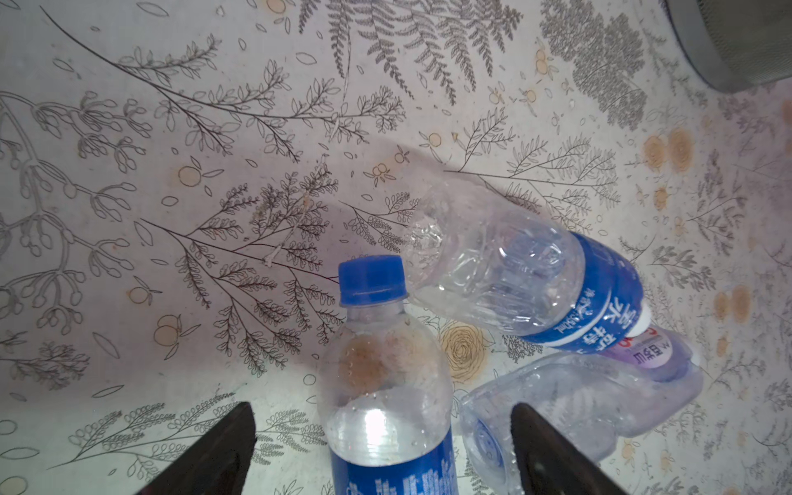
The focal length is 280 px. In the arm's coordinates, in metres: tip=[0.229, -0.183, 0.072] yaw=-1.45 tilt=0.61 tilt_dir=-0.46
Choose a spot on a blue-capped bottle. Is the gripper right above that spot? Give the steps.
Blue-capped bottle: pixel (386, 386)
Spot straight below the gripper: (378, 402)
Error right in the picture ≈ 0.004 m
Error up in the picture ≈ 0.005 m
Picture right, in the arm's axes = (cos(yaw), sin(yaw)) = (cos(-1.45), sin(-1.45)) = (0.121, -0.993)
Picture up, in the arm's axes = (-sin(yaw), cos(yaw)) = (0.993, 0.121)
Move = error right × picture right + error up × picture up = 0.004 × (0.121, -0.993) + 0.005 × (0.993, 0.121) = (0.005, -0.003) m
Target = tip + move = (0.229, -0.183) + (0.005, -0.003) = (0.234, -0.186) m
Distance to move = √(0.005² + (-0.003)²) = 0.006 m
Lined up (within 0.02 m)? 0.006 < 0.02, so yes
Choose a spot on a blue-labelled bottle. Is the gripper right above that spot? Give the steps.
Blue-labelled bottle: pixel (535, 279)
Spot straight below the gripper: (378, 402)
Error right in the picture ≈ 0.079 m
Error up in the picture ≈ 0.041 m
Picture right, in the arm's axes = (cos(yaw), sin(yaw)) = (cos(-1.45), sin(-1.45)) = (0.121, -0.993)
Picture up, in the arm's axes = (-sin(yaw), cos(yaw)) = (0.993, 0.121)
Move = error right × picture right + error up × picture up = 0.079 × (0.121, -0.993) + 0.041 × (0.993, 0.121) = (0.050, -0.073) m
Target = tip + move = (0.229, -0.183) + (0.050, -0.073) = (0.279, -0.256) m
Distance to move = √(0.050² + (-0.073)²) = 0.088 m
Lined up (within 0.02 m)? 0.088 ≥ 0.02, so no
